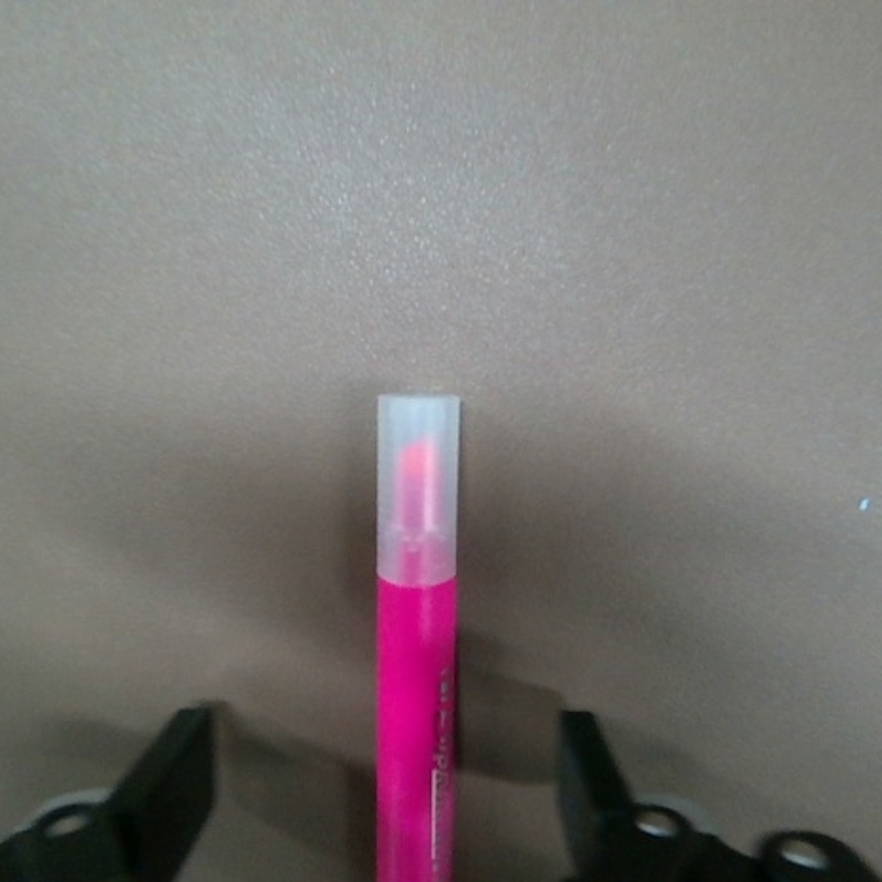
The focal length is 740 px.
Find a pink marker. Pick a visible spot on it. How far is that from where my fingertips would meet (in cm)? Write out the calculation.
Where the fingertips would meet: at (385, 739), depth ≈ 16.4 cm
Pink marker: at (419, 424), depth ≈ 13.9 cm
Ahead = object depth - fingertip depth = 13.9 - 16.4 = -2.5 cm
Right of the fingertips ≈ 0.8 cm
Down from the fingertips ≈ -6.9 cm
Straight-line distance = sqrt(ahead^2 + right^2 + down^2) = sqrt((-2.5)^2 + 0.8^2 + (-6.9)^2) = 7.4 cm
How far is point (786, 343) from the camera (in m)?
0.14
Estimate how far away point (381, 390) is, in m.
0.14
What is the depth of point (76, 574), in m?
0.15
